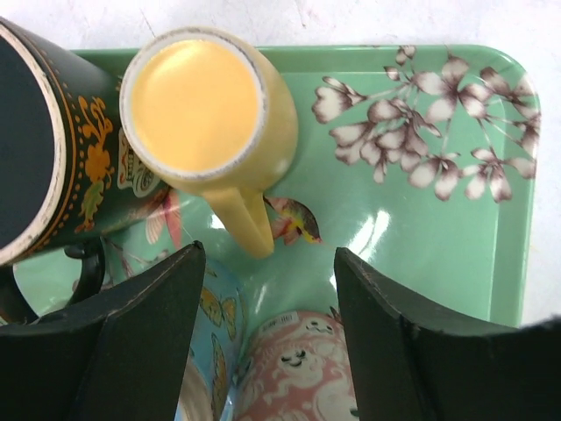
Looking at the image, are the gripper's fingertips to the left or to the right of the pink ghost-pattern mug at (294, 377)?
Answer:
left
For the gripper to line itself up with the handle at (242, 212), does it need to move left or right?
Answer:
left
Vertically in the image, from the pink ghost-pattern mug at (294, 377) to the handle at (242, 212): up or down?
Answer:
up
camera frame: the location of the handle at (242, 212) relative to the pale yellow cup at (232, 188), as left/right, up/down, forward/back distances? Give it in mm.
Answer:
right: 3, down: 10, forward: 13
